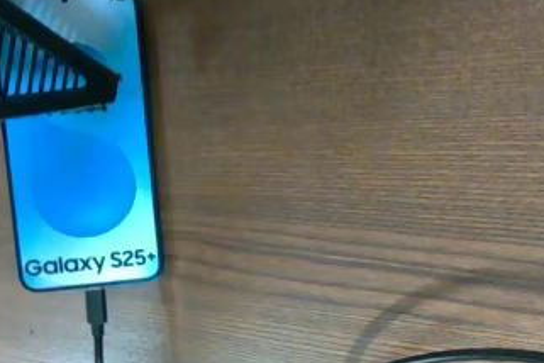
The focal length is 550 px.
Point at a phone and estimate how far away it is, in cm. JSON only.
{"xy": [78, 153], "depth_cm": 29.8}
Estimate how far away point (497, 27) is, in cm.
21.9
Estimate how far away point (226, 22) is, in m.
0.278
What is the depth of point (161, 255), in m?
0.306
